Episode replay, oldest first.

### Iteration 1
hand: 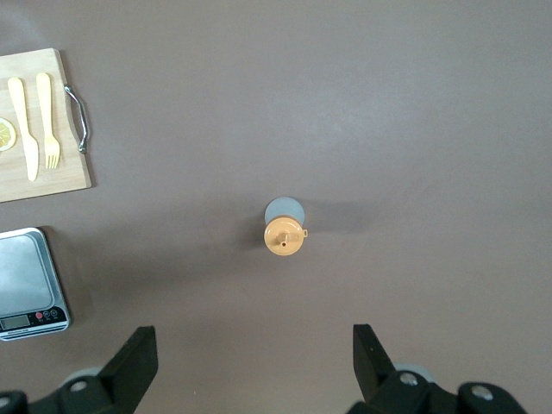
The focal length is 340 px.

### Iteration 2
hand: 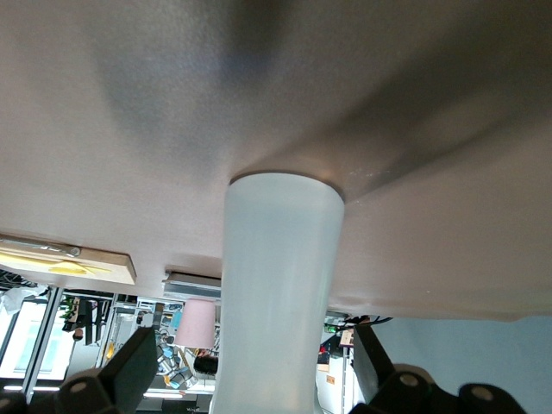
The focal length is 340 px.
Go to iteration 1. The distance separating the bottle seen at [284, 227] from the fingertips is 11.1 inches.
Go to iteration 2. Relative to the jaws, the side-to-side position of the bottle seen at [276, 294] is 0.4 inches right.
